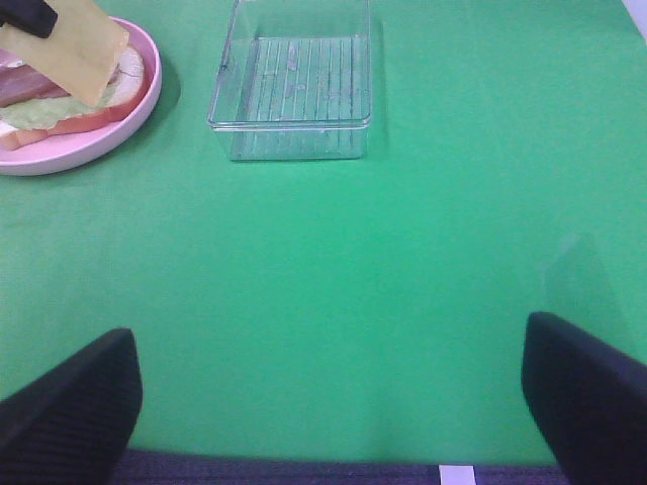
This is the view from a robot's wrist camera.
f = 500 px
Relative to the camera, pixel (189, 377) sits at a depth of 33.6 cm.
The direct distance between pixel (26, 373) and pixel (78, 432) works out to 30.3 cm.
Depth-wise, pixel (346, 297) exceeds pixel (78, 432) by 26.9 cm.
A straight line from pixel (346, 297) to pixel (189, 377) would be 11.8 cm long.
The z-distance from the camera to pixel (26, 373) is 34.5 cm.
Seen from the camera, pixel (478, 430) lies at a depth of 30.6 cm.
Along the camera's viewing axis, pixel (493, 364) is 32.8 cm out.
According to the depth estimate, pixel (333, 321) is 35.2 cm from the camera.
